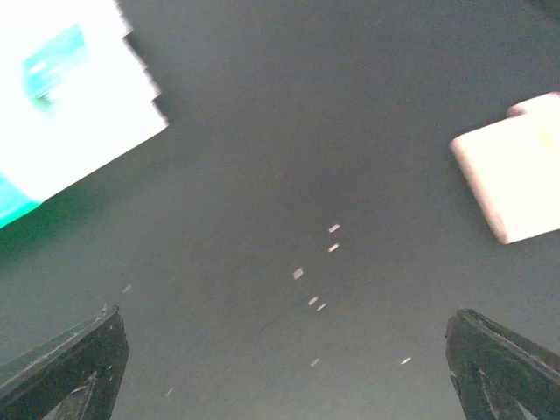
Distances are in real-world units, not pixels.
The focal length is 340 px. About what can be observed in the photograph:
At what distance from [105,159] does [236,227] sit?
139mm

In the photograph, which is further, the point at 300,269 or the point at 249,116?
the point at 249,116

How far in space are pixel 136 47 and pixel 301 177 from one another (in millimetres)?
228

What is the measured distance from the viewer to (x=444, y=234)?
0.740 ft

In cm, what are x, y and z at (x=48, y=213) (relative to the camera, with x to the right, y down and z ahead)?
(-21.0, 0.2, 31.2)

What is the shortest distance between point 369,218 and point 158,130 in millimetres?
194

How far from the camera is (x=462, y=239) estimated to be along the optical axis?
8.75 inches

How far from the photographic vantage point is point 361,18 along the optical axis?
286 mm

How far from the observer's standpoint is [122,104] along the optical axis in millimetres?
262

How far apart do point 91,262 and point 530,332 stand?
0.319m

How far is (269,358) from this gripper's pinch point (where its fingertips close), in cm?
15.1

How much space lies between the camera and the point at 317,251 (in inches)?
9.56

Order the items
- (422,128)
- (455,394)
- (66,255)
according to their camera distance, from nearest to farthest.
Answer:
(455,394), (422,128), (66,255)

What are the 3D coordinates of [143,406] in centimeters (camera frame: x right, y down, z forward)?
(-9.6, 14.0, 24.3)

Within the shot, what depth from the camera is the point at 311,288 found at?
23.7 cm

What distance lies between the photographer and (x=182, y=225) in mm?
274

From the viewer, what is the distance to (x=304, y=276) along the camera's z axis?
24.0cm

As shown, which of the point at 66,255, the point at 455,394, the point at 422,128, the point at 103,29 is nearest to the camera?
the point at 455,394

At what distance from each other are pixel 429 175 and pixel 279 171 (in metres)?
0.108

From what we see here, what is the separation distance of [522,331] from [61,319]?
33.2 centimetres

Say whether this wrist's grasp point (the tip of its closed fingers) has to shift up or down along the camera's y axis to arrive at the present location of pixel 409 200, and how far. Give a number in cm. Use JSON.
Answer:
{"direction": "up", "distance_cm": 4.0}

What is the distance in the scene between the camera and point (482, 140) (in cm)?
22.7

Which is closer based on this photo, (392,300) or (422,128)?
(392,300)

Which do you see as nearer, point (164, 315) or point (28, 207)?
point (164, 315)

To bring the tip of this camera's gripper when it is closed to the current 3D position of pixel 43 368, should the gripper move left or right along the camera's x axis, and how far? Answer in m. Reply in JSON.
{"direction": "left", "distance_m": 0.047}

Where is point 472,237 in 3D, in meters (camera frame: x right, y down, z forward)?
(0.128, 0.017, 0.221)

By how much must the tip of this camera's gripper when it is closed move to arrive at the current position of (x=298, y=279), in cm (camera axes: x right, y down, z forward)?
(1.3, 1.5, 14.5)
